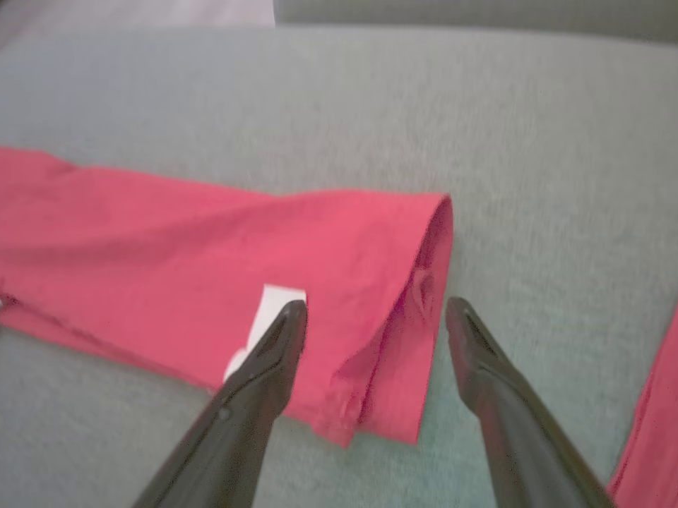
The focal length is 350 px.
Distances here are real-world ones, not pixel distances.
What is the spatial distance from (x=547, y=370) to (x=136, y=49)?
45.2 centimetres

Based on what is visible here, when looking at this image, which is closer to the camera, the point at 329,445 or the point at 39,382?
the point at 329,445

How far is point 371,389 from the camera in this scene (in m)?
0.156

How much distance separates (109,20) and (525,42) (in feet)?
4.864

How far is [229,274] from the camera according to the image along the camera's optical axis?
0.197 metres

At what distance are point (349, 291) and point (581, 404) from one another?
0.117 metres

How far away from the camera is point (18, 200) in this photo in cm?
26.3

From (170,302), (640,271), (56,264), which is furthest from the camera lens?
(56,264)

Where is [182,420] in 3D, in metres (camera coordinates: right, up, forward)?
(-0.083, -0.088, 0.185)

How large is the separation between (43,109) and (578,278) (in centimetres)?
47.0

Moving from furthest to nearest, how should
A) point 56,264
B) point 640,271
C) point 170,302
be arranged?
point 56,264 > point 170,302 > point 640,271

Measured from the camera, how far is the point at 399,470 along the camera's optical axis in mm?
149

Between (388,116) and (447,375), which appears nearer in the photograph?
(447,375)

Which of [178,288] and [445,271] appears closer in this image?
[445,271]

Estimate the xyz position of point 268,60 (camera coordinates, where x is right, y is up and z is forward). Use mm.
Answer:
(-58, 161, 307)

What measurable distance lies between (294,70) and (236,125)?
0.067 m

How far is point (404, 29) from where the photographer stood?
0.295m

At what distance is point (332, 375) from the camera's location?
155 millimetres

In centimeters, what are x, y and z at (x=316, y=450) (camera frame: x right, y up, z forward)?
(-1.1, -9.4, 16.1)

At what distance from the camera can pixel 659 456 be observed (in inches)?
4.66

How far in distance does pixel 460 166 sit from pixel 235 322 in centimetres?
15.6

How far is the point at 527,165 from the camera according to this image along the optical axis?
0.647ft

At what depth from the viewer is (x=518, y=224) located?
7.14 inches
